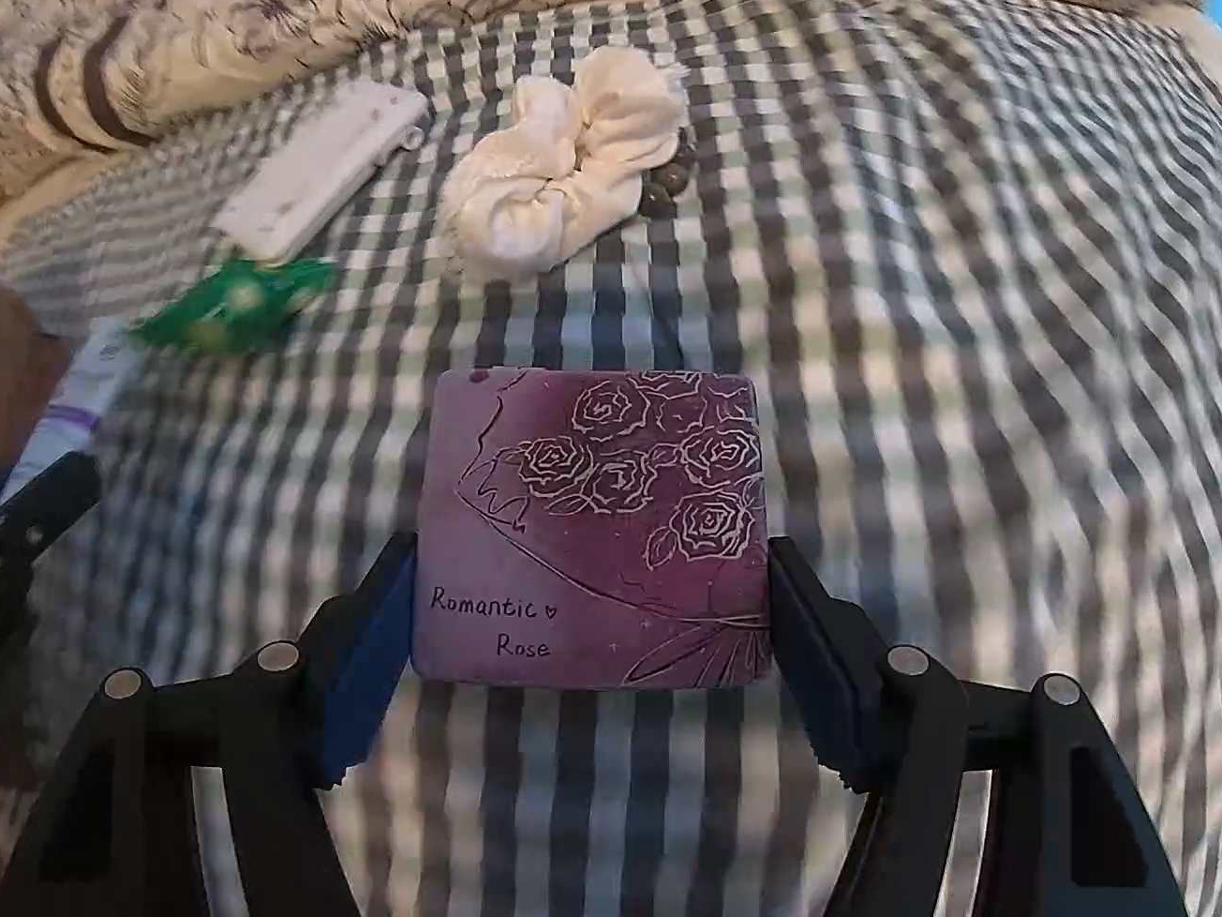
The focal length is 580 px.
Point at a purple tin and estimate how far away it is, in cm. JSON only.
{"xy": [595, 532], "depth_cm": 10.6}
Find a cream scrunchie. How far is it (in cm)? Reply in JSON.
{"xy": [567, 185], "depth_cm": 16.2}
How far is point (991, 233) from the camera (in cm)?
15.6
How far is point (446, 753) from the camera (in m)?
0.128
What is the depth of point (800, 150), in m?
0.184
